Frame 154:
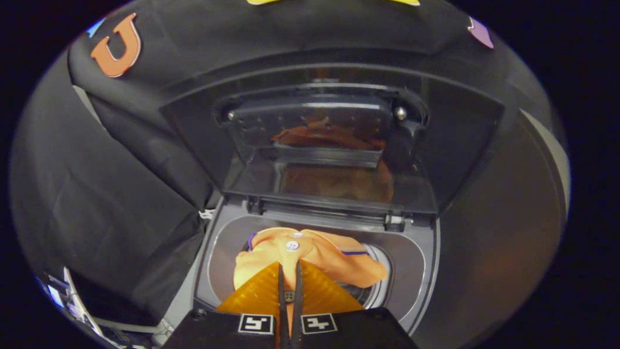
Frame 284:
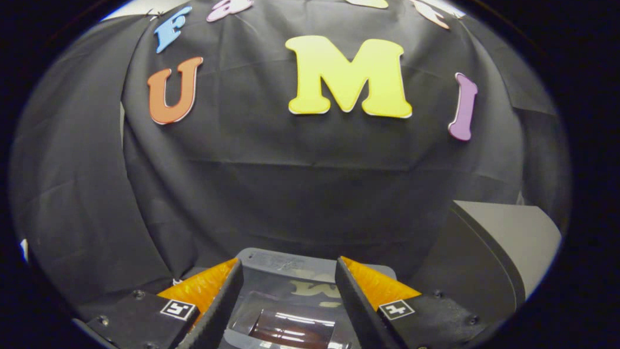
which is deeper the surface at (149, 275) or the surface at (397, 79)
The surface at (149, 275)

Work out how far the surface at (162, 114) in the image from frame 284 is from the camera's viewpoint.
579 mm

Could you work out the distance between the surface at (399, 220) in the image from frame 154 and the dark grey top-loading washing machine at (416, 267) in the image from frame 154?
80 mm

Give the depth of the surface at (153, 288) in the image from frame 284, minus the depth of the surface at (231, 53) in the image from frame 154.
273 mm

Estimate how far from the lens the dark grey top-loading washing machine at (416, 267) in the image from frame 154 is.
187 mm

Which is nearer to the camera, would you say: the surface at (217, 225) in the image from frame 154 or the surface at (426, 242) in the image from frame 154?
The surface at (426, 242) in the image from frame 154

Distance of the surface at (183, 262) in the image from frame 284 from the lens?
791 mm

